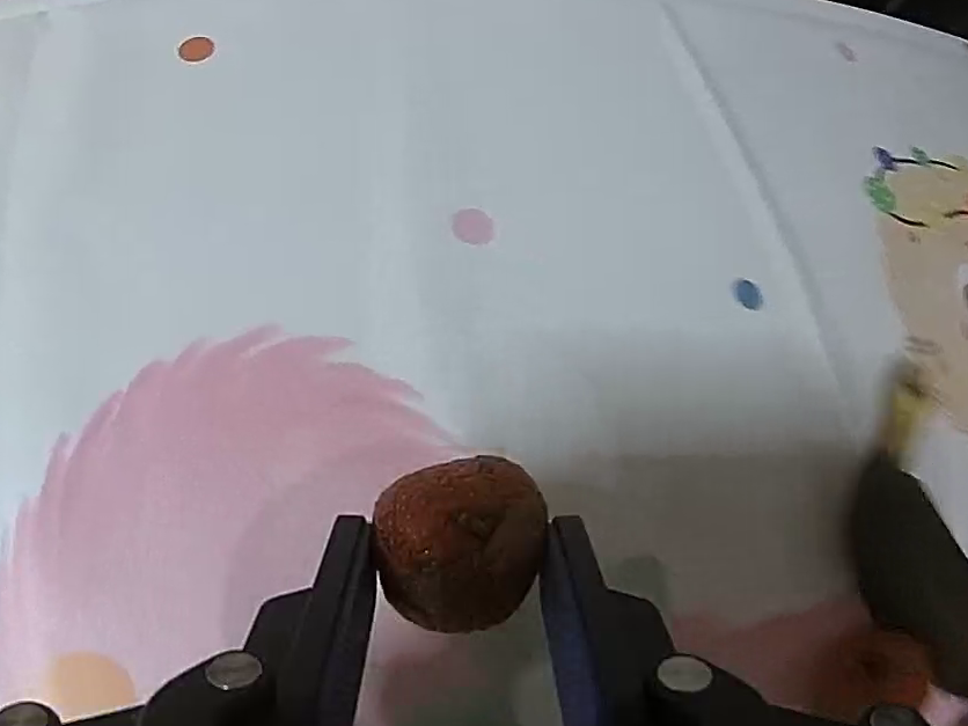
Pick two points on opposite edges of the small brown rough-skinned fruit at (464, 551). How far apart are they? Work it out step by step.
Real size ≈ 2.9 cm
Edge pixels: (441, 464), (486, 630)
Size in the image = √((486 - 441)² + (630 - 464)²) = 172 px
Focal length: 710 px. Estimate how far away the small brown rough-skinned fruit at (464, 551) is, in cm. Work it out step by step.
Depth = focal length × real size / size in the image = 710 × 2.9 / 172 = 12.0 cm
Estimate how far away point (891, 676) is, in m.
0.14
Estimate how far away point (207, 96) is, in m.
0.21
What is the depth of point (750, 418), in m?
0.20
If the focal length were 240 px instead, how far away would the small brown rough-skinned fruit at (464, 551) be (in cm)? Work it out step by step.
Depth = focal length × real size / size in the image = 240 × 2.9 / 172 = 4.0 cm
